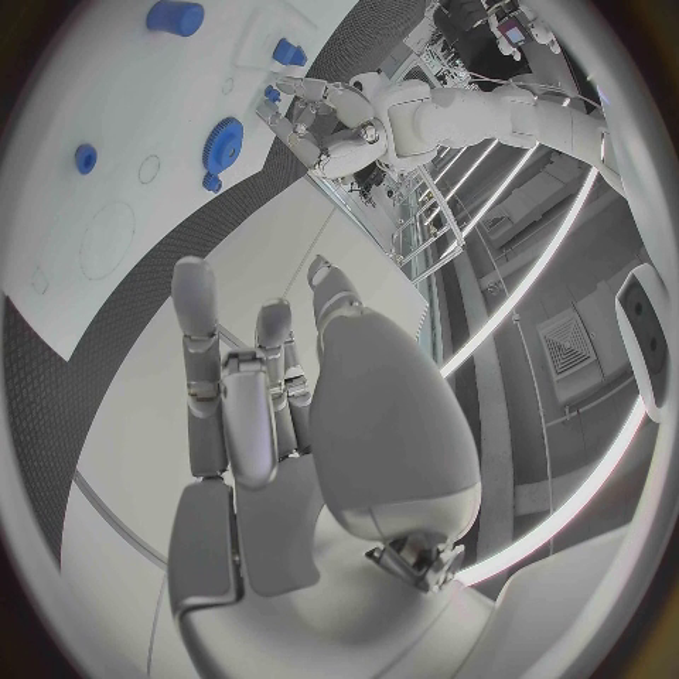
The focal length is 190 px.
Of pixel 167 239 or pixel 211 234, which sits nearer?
pixel 167 239

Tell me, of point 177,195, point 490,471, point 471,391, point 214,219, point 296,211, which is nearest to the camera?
point 177,195

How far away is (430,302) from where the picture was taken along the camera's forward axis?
2.39m

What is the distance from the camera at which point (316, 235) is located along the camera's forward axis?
3.385 ft

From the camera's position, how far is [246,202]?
1.214 feet

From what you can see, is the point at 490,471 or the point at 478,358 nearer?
the point at 490,471

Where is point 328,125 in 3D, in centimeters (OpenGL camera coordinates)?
(-1.0, 52.1, -43.9)

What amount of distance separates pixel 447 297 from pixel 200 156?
9.628 feet

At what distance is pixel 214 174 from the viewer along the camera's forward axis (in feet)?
0.59

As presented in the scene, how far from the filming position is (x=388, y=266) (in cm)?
122.0

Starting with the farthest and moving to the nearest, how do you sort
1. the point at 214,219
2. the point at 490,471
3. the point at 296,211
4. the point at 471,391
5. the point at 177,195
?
the point at 471,391 → the point at 490,471 → the point at 296,211 → the point at 214,219 → the point at 177,195

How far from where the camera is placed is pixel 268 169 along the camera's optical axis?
34.4 cm

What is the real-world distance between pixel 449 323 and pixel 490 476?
159.3 centimetres

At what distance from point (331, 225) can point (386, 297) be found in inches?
20.28

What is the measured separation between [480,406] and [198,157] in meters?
2.43

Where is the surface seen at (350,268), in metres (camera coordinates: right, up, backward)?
(0.108, 0.344, -1.121)

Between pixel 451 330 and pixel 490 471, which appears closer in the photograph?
pixel 490 471

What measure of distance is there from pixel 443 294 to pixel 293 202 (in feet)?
7.64

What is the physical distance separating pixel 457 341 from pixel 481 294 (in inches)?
23.20

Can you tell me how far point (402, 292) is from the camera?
1.27m

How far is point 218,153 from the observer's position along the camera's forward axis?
0.522 feet

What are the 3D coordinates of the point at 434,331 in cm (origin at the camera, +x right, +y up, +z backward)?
(131.6, 7.4, -223.4)

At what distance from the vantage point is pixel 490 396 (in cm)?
157.5
